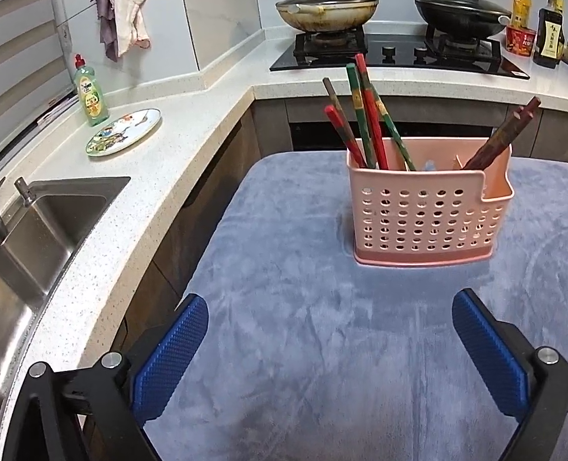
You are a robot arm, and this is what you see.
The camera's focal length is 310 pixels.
**Answer this for the image: point [366, 222] closer to the camera than point [464, 4]? Answer yes or no.**
yes

**in the picture how much farther away point [479, 204] is than point [150, 341]
Reply in plain English.**
Depth difference is 186 mm.

**what is distance of point [487, 114] to the camera
Reply in plain English.**
About 620 mm.

**Looking at this photo, is point [447, 240] or point [133, 309] farther from where the picture was taken? Reply in plain English.**
Point [133, 309] is deeper.

